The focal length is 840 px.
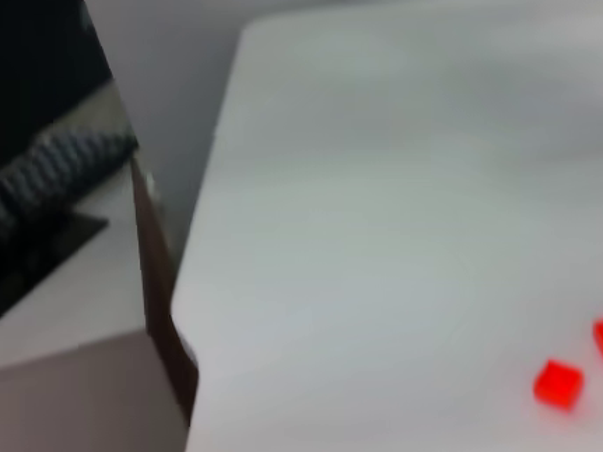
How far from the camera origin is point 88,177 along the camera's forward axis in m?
1.00

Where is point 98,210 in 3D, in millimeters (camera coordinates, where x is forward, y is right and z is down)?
(971, -227, -18)

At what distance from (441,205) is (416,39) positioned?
0.21 m

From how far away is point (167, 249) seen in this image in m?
1.01

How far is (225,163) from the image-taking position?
1.838 ft

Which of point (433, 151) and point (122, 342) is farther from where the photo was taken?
point (122, 342)

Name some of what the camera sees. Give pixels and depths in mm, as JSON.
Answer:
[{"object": "keyboard", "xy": [27, 189], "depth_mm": 975}, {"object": "red blocks", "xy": [557, 384], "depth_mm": 354}]

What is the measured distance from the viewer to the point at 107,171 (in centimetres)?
101.4

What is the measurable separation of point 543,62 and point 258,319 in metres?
0.28

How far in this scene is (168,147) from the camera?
91.9 cm

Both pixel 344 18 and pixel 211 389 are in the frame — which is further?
pixel 344 18

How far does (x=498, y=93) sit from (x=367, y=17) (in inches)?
6.93

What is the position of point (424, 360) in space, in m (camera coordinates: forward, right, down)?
(0.390, 0.057, 0.062)

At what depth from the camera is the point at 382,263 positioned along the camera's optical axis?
44.8cm

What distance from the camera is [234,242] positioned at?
492 mm

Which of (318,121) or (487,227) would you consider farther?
(318,121)

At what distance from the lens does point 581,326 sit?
1.256ft

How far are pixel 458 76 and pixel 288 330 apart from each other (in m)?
0.25
